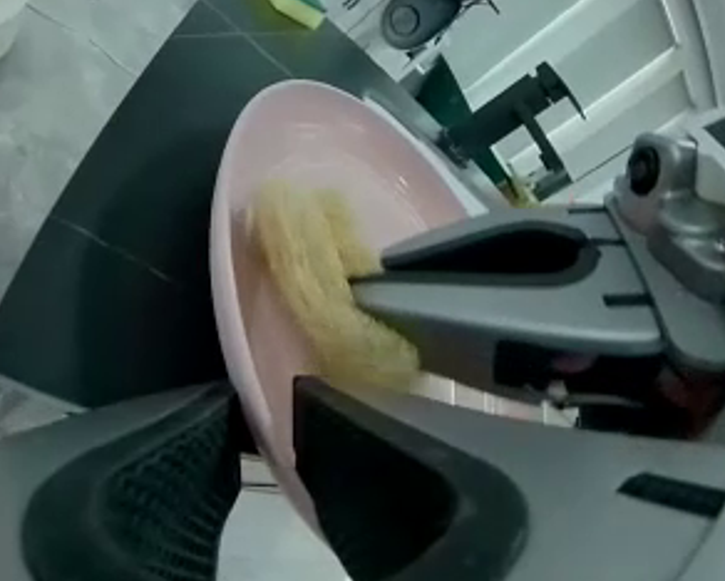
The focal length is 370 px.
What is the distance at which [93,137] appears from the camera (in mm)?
782

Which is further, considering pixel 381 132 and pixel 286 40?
pixel 286 40

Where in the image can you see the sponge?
[314,284]

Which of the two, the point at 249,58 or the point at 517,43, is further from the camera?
the point at 517,43

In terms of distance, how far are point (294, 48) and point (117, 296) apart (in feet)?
0.84

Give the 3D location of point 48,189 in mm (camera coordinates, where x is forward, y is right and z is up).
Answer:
(651, -727, 207)

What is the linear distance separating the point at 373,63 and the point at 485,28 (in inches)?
116.26

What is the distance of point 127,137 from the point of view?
0.368 ft

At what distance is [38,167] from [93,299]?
0.92 meters

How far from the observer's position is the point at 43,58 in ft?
2.23

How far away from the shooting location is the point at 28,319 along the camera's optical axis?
72 millimetres

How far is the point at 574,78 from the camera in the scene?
2980 mm

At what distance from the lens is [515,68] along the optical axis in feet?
9.39

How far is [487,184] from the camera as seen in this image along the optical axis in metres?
0.62

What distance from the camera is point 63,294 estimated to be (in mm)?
82

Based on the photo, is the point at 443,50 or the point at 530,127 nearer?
the point at 530,127

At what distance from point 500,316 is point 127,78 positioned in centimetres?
133.7

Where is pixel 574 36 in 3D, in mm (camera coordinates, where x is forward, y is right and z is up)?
(2598, 1894, 1935)
